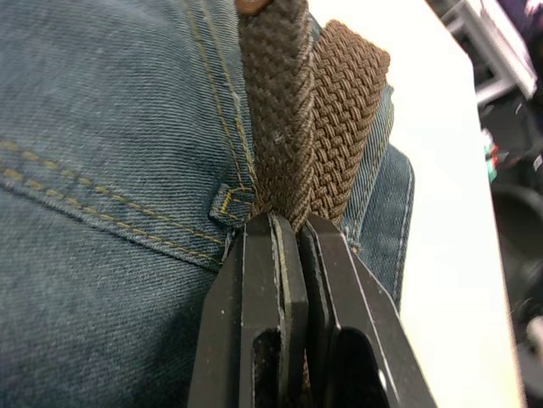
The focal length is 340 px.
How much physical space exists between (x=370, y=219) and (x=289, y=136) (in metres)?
0.083

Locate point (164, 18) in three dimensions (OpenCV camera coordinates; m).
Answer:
(-0.038, -0.065, 0.117)

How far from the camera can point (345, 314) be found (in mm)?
58

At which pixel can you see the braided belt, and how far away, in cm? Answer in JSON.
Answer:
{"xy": [319, 128], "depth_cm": 10.4}

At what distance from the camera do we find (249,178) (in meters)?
0.112

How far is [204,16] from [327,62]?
2.13 inches

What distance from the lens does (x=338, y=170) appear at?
0.332 ft

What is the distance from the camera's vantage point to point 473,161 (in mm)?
277

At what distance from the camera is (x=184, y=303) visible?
8.6 cm

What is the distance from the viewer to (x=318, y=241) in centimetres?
7.1

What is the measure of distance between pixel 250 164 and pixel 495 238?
23.0 cm

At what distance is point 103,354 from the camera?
0.232ft

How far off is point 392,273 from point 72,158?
0.129 m

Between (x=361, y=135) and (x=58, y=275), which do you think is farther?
(x=361, y=135)

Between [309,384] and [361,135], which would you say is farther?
[361,135]

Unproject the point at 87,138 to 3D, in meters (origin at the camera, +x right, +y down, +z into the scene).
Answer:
(-0.048, -0.017, 0.086)

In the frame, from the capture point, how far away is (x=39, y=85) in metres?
0.084
